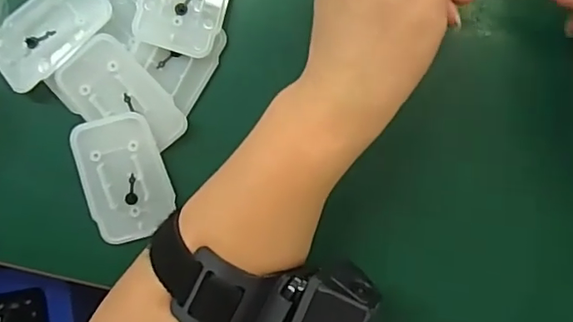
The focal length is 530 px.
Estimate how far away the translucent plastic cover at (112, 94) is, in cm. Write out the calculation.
Edges: (76, 55), (165, 149)
Physical span ≈ 6.9 cm
Apparent span = √((165 − 76)² + (149 − 55)²) = 129 px
Distance from the camera = focal length × physical span / apparent span = 530 × 6.9 / 129 = 28.3 cm
